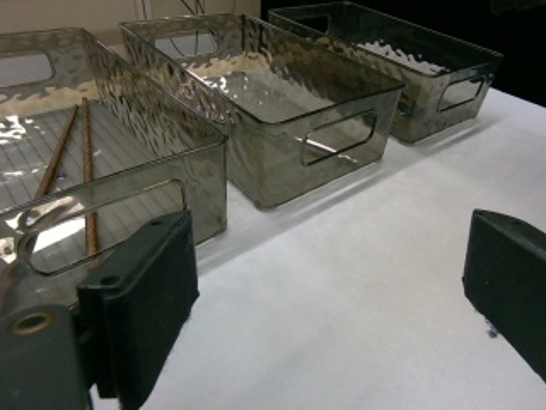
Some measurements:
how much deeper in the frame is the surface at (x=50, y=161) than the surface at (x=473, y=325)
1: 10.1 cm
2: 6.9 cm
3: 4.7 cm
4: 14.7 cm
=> 1: 10.1 cm
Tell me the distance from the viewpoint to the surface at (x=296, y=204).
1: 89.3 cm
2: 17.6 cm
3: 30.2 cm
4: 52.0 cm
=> 3: 30.2 cm
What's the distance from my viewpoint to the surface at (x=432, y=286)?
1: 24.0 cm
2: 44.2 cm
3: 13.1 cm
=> 1: 24.0 cm
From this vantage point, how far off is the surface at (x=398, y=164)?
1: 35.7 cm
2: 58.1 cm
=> 1: 35.7 cm
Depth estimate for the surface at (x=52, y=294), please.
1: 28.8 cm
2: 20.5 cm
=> 2: 20.5 cm
